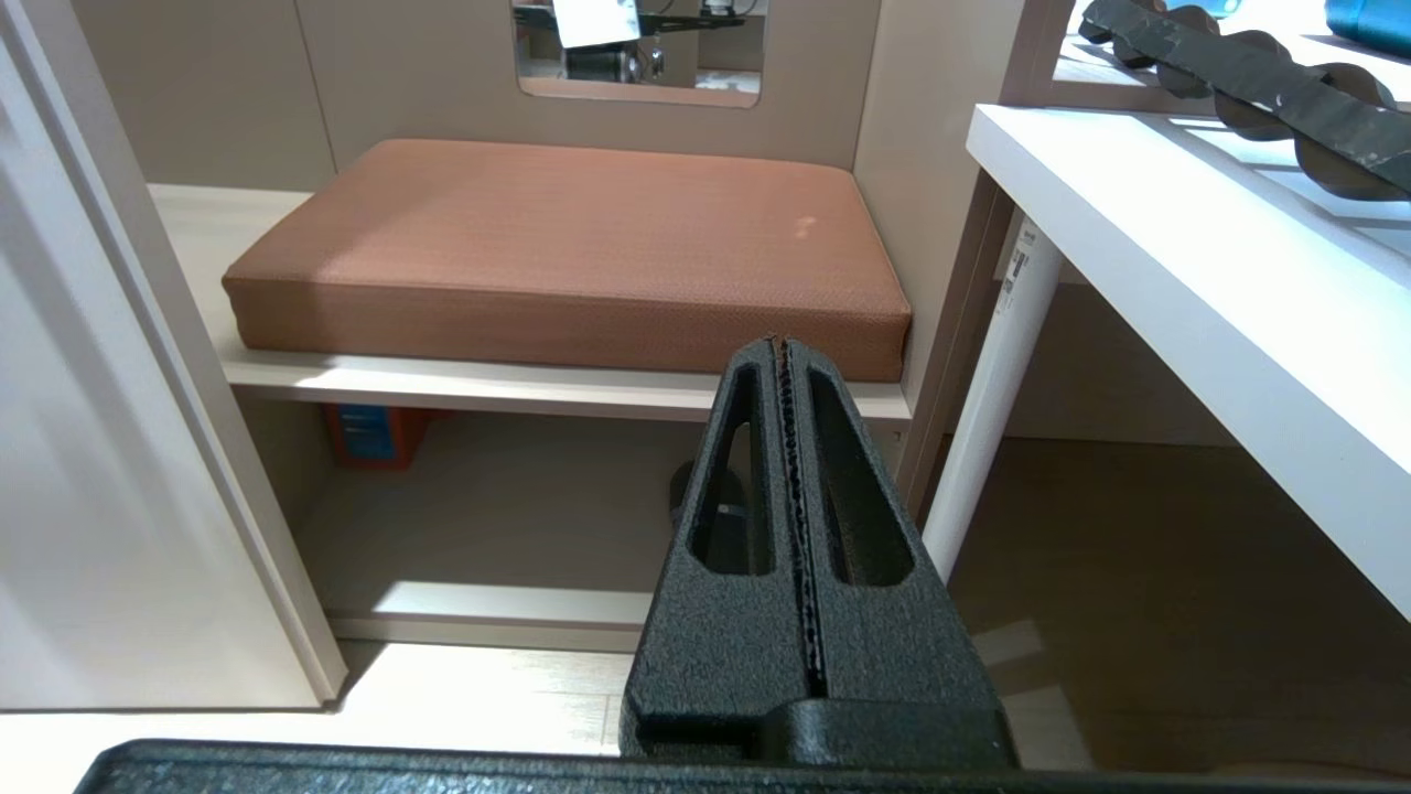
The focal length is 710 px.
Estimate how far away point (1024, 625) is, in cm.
104.8
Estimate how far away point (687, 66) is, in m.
1.00
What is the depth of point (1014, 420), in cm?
138.1
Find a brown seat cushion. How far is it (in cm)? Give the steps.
Pixel: (482, 251)
Edge pixels: (260, 240), (893, 273)
Size in pixels = sqrt((893 - 260)**2 + (273 - 240)**2) = 634 px
Actual size ~ 67.4 cm
Depth = focal length * actual size / size in pixels = 710 * 67.4 / 634 = 75.5 cm
